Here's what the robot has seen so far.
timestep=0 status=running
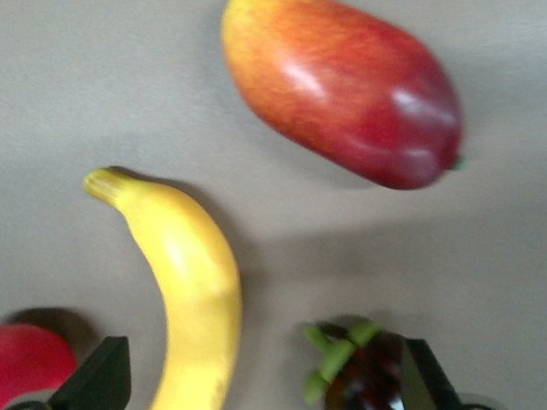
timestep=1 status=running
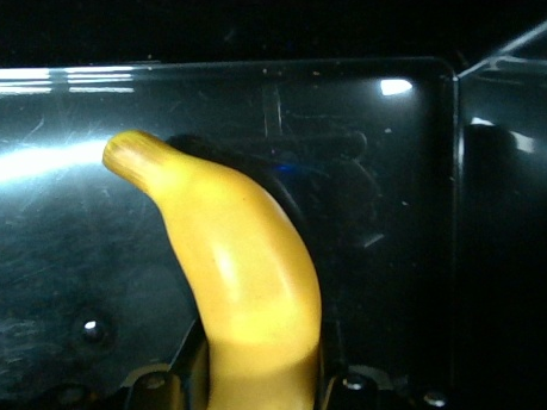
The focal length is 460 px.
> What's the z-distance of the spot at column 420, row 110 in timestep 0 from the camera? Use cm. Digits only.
17.9
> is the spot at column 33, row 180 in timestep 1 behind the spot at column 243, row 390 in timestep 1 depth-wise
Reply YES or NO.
YES
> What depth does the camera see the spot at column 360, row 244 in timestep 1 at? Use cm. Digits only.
18.2
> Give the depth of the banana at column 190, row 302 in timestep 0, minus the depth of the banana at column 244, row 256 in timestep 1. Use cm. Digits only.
9.0
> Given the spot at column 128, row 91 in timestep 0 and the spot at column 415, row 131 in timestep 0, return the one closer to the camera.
spot at column 415, row 131 in timestep 0
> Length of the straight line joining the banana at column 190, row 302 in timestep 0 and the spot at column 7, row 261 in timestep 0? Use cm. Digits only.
12.1
